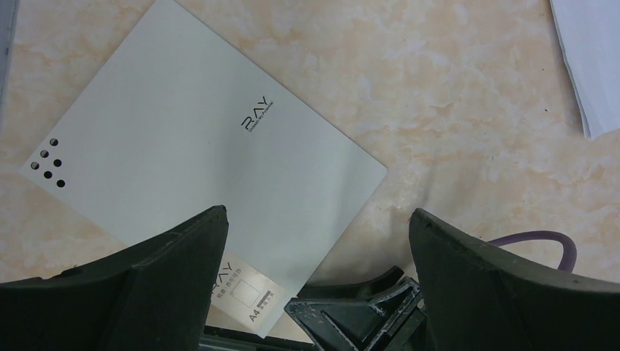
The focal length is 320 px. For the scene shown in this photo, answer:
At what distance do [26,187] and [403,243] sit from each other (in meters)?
0.423

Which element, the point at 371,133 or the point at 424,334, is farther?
the point at 371,133

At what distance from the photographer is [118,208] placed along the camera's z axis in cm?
34.5

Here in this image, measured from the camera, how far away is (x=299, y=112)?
0.351 meters

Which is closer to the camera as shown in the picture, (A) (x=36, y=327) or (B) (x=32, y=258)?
(A) (x=36, y=327)

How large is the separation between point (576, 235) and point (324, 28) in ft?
1.301

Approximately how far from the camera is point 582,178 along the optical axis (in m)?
0.384

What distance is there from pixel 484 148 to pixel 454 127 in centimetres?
4.5

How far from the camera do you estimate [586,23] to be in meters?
0.366

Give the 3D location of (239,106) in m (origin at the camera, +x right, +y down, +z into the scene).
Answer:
(-0.083, -0.076, 0.345)

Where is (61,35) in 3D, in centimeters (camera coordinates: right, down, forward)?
(-26.4, -14.6, 32.5)

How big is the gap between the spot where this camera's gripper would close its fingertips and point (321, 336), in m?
0.192

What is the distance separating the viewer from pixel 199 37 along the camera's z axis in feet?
1.098

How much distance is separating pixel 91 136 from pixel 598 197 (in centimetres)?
59.8

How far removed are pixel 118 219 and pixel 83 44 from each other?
0.618 ft

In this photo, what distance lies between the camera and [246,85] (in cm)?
34.3

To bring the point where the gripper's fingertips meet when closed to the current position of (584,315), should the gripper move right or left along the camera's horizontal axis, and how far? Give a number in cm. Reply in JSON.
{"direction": "right", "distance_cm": 4.4}

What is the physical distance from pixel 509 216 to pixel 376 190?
16.9 cm

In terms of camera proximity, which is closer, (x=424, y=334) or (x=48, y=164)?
(x=424, y=334)

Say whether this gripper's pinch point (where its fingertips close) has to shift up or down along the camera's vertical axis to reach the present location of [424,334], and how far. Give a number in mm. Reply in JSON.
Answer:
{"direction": "down", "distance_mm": 127}

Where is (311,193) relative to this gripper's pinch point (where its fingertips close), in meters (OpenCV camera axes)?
(-0.005, 0.001, 0.211)

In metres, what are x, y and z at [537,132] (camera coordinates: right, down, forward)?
(0.266, -0.051, 0.374)

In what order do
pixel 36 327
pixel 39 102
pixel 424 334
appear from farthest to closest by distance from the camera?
1. pixel 39 102
2. pixel 424 334
3. pixel 36 327

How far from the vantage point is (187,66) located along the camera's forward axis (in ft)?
1.104

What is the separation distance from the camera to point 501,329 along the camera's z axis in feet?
0.241

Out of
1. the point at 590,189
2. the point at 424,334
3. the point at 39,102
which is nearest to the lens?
the point at 424,334

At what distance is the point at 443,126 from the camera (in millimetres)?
365
